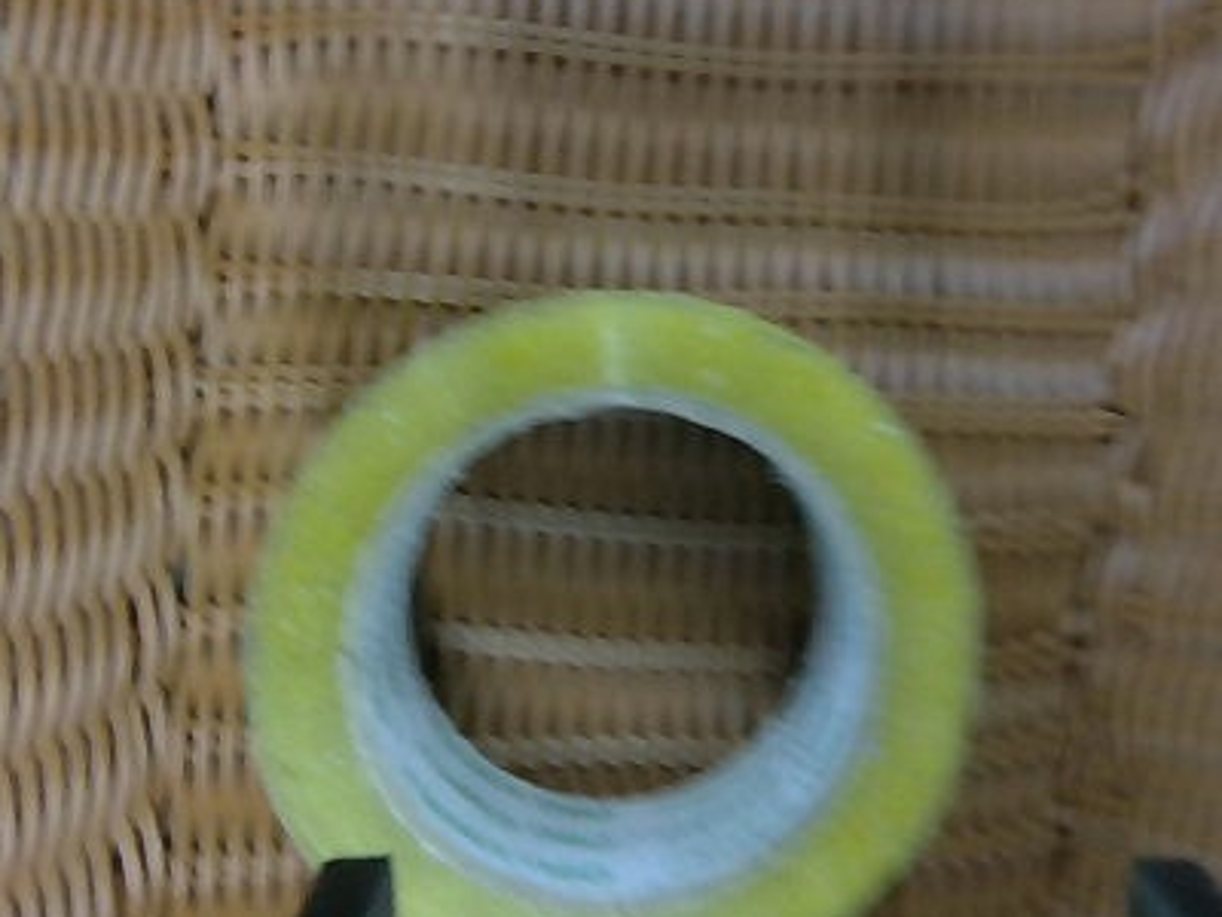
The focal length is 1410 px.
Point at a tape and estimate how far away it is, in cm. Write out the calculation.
Location: (551, 900)
Edge pixels: (248, 651), (979, 651)
Span in pixels = 979 - 248 = 731 px
True span ≈ 12.1 cm
Depth = focal length * true span / span in pixels = 1410 * 12.1 / 731 = 23.3 cm
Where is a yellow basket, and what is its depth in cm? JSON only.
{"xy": [1058, 38], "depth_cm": 28.2}
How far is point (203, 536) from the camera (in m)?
0.276
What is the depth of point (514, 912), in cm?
23.2
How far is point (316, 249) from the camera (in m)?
0.274
